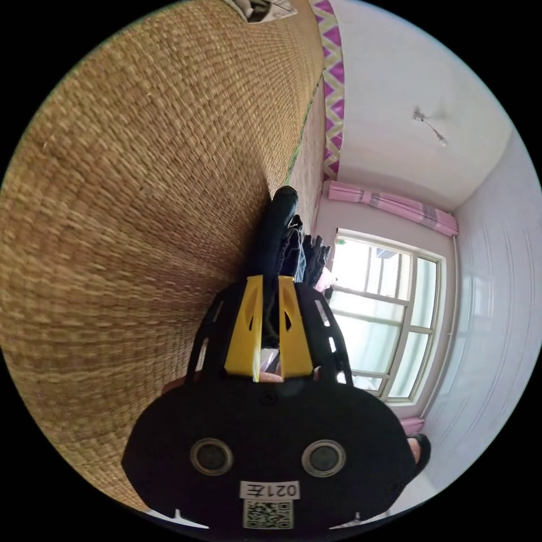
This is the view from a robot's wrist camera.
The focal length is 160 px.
Seen from the camera, the coarse woven straw mat at 141,197 lies at a depth of 6 cm.
In this image, the depth of the surface at 311,252 is roughly 83 cm.
The range from the camera to the surface at 356,167 is 160 cm.
The surface at 357,148 is at a depth of 134 cm.
In camera coordinates, the surface at 387,366 has a depth of 155 cm.
The scene depth at the surface at 189,233 is 10 cm.
